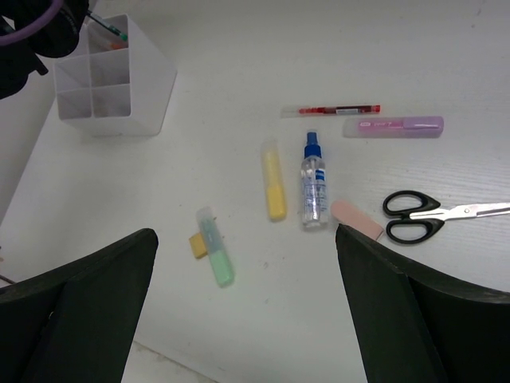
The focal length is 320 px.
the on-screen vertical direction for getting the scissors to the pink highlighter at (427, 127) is up
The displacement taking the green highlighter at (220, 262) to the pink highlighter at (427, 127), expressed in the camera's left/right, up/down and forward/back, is 258 millimetres to the right, 176 millimetres up and 54 millimetres back.
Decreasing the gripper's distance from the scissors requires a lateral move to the right.
